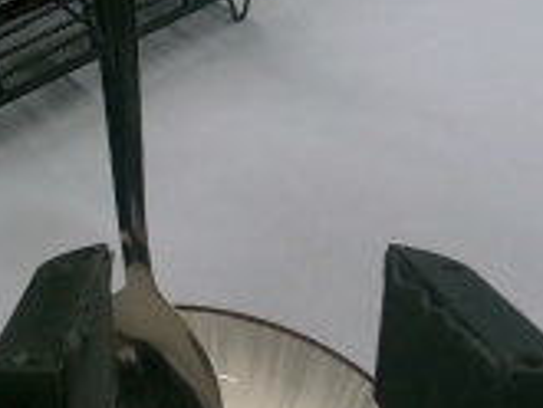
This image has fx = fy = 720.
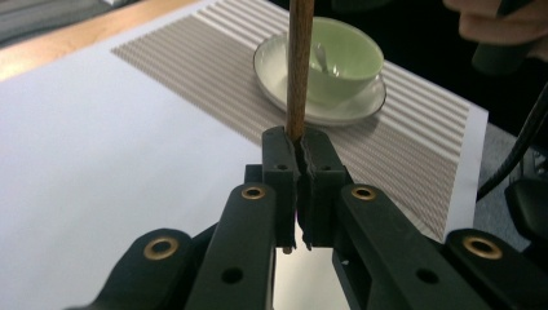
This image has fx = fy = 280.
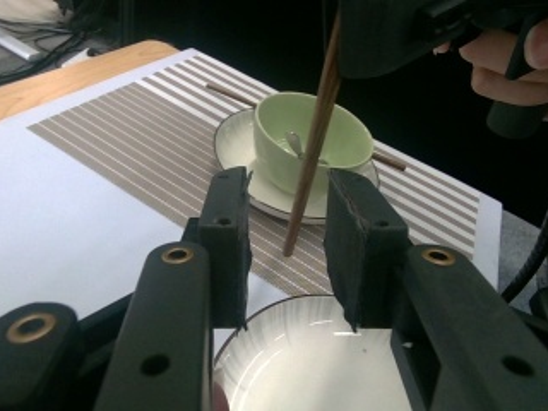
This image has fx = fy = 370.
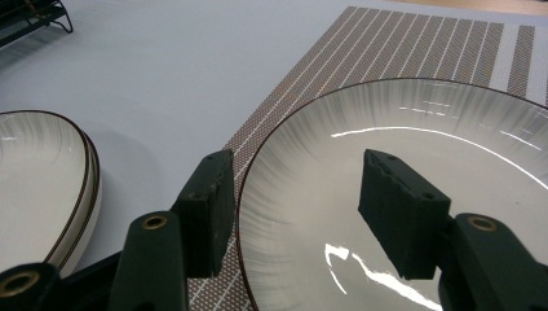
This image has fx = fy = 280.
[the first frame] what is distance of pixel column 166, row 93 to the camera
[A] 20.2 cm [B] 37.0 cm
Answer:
B
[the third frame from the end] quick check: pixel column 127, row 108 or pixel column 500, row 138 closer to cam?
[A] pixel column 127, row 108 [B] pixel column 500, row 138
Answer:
A
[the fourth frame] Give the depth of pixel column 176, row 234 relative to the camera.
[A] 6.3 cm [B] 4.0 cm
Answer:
A
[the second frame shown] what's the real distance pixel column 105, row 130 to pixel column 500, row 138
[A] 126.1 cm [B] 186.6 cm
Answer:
B
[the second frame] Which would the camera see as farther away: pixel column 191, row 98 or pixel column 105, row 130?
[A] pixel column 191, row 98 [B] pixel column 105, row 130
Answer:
A
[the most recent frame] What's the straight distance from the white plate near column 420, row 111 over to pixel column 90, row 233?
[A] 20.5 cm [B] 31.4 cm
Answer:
A
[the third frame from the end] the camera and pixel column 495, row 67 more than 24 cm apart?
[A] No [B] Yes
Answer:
A
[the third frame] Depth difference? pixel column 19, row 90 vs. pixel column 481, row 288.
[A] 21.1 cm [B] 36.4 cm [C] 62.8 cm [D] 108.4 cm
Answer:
B
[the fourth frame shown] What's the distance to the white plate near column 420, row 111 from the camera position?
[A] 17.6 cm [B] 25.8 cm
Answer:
A
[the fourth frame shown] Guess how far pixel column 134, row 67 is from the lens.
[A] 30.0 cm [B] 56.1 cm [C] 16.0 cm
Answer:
A
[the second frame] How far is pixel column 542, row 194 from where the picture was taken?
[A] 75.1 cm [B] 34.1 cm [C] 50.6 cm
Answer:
B
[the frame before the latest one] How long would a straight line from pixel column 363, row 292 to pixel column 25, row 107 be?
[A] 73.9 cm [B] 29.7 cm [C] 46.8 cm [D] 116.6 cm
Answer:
C
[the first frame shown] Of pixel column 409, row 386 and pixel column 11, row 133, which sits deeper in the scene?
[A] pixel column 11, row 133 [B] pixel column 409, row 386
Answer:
A
